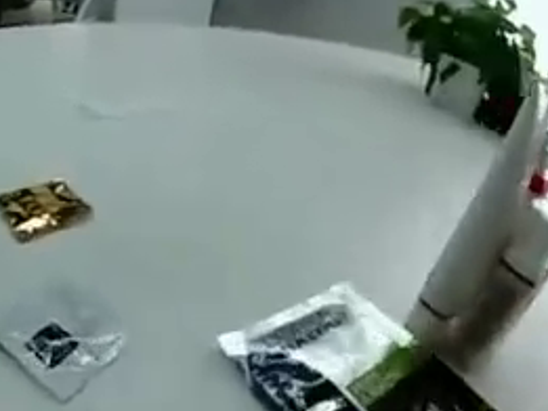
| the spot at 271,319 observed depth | 26.5 cm. |
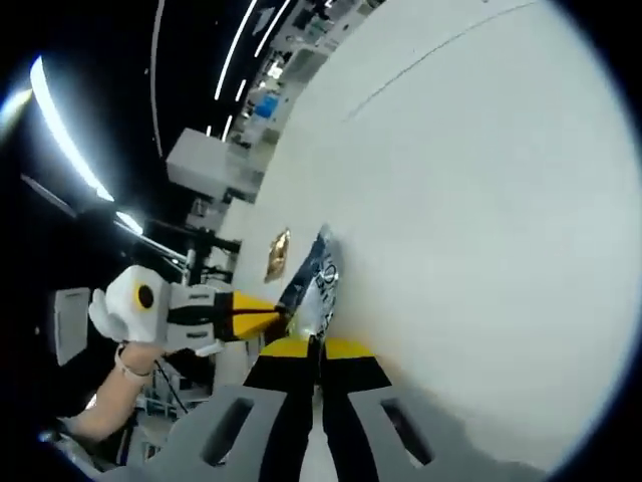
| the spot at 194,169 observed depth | 355.5 cm. |
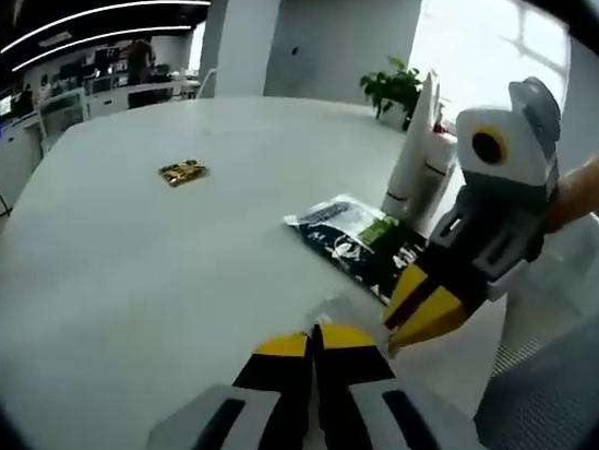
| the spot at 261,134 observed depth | 47.3 cm. |
